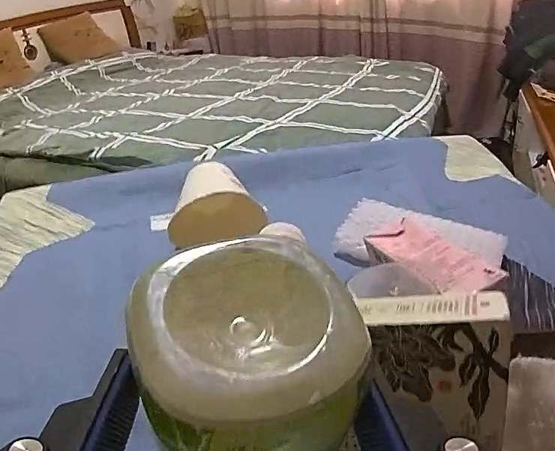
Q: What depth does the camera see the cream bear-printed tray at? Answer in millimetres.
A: not visible
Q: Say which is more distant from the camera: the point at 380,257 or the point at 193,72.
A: the point at 193,72
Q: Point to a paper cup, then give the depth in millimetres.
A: 214,205, 392 mm
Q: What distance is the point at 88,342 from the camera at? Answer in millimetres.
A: 310 mm
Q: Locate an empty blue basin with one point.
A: not in frame
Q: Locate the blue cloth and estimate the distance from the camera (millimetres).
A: 61,340, 310 mm
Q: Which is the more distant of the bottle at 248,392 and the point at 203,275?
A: the point at 203,275
